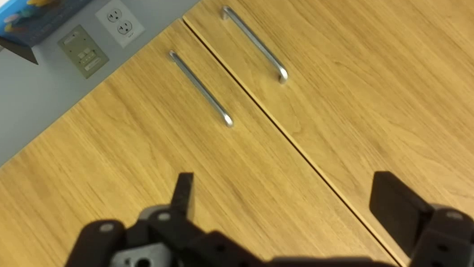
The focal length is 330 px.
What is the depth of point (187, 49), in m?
0.388
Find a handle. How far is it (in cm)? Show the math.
Location: (201, 88)
Opposite edges: (171, 50), (232, 125)
Apparent span = sqrt((232 - 171)**2 + (125 - 50)**2) = 97 px
Physical span ~ 11.4 cm
Distance = focal length * physical span / apparent span = 330 * 11.4 / 97 = 38.8 cm
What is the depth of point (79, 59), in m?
0.780
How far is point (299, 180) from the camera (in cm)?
35.4
